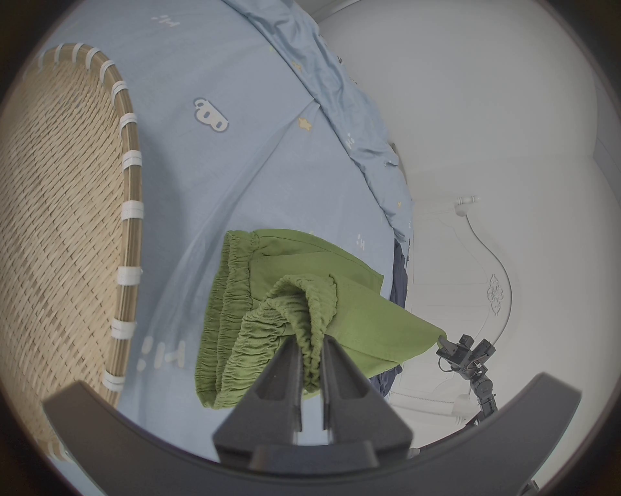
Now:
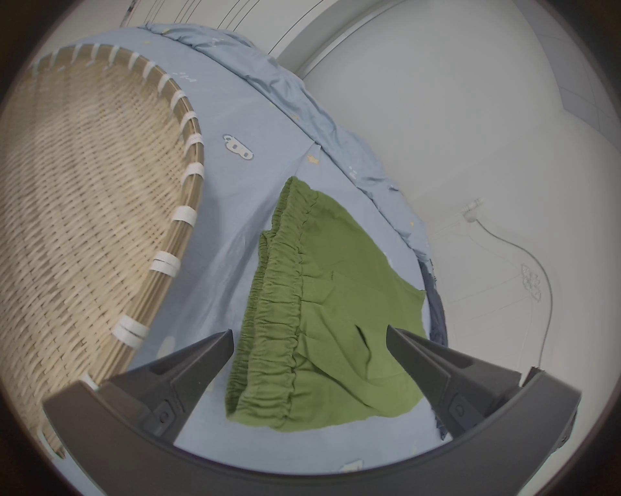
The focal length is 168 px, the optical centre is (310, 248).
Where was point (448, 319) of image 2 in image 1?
[409, 298]
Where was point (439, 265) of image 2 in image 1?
[415, 246]
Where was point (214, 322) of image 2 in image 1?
[181, 319]
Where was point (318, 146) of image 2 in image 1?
[317, 105]
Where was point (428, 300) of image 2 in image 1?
[392, 279]
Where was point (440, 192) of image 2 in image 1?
[439, 174]
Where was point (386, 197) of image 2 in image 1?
[380, 172]
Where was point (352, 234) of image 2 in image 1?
moved
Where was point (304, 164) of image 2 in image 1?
[291, 131]
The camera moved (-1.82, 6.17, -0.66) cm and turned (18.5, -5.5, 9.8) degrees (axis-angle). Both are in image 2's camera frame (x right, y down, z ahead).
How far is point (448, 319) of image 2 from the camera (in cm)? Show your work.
In image 1: (409, 298)
Lens distortion: too large to triangulate
Estimated depth ≈ 74.9 cm
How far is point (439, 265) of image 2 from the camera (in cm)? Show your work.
In image 1: (415, 246)
Lens distortion: too large to triangulate
Estimated depth ≈ 96.1 cm
